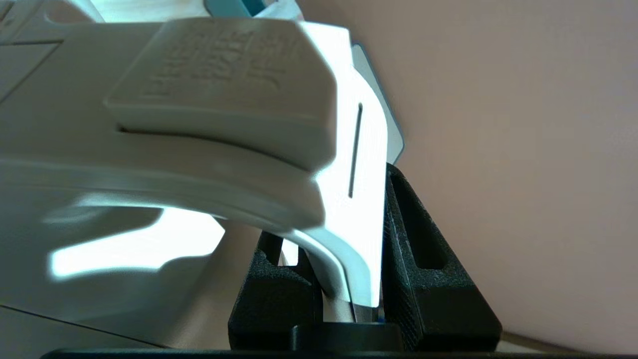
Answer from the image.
What is the distance between the spot at column 526, row 33 and the spot at column 477, row 234, measured point to point, in cm? Round it. Digits only.
Answer: 34
From the camera's viewpoint, is the spot at column 477, row 234 closer in than the spot at column 526, row 33? Return a boolean.
Answer: False
Where along the depth axis is the spot at column 561, row 37, counting from the camera, in cm? Round it. Digits only.
Answer: 32
Looking at this photo, what's the depth of the spot at column 618, row 41, in cm? Round it. Digits only.
Answer: 30
What distance is the spot at column 622, row 226 from the camera at, in cm? Round it. Digits only.
Answer: 42
